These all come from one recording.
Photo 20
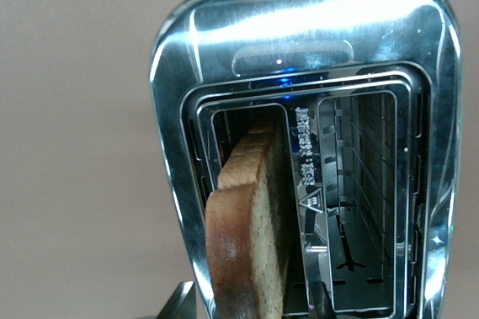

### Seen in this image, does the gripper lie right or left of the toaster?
left

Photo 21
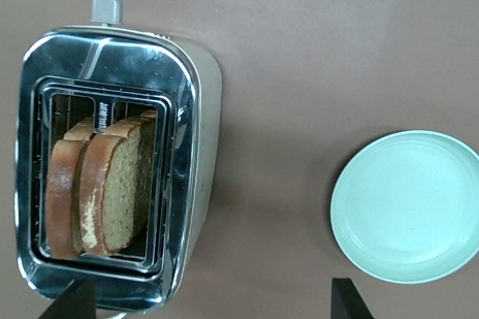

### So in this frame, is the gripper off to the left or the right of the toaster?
right

